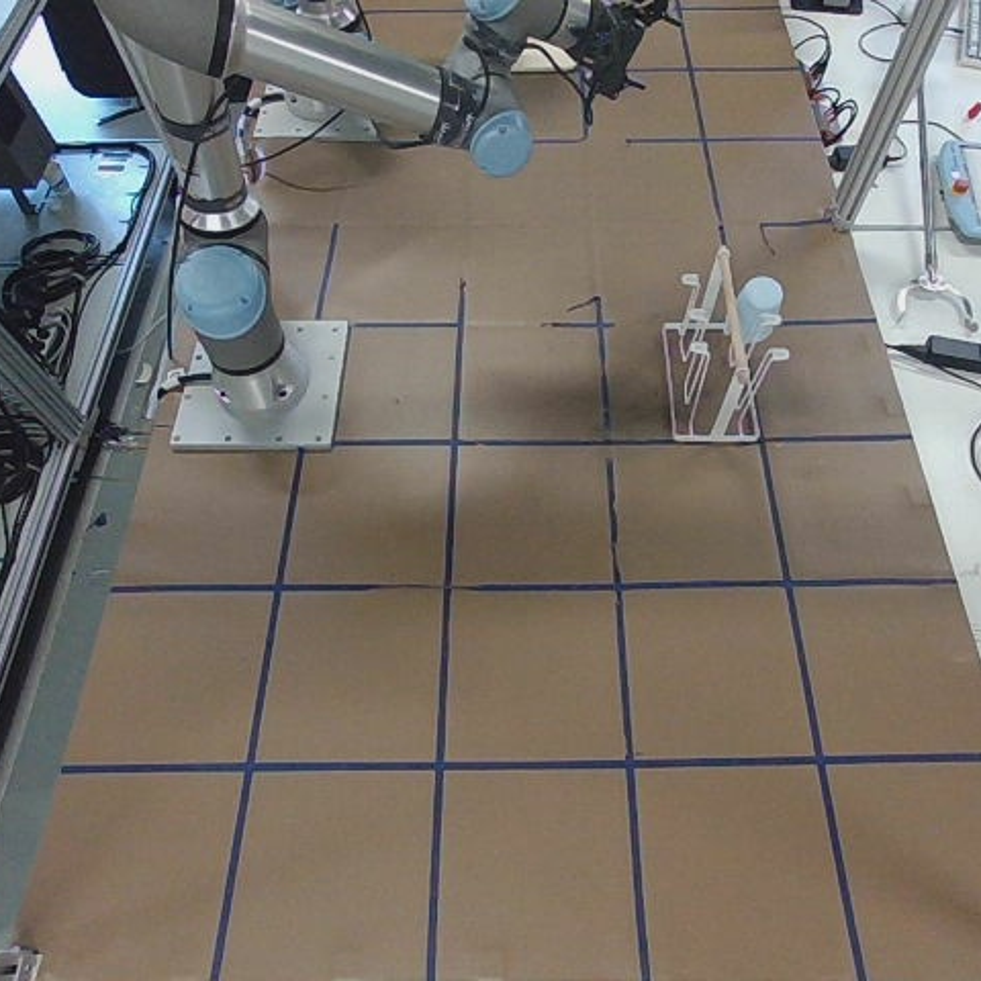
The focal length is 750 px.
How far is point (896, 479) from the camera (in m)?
1.142
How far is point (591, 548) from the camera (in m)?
1.089
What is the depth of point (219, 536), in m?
1.103
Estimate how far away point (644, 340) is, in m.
1.278
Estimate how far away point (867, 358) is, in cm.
125.4
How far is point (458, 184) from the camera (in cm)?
148.2
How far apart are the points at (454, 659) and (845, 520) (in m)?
0.601
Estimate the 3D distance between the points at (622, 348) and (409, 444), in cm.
39.3
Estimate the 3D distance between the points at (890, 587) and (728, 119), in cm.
104.0
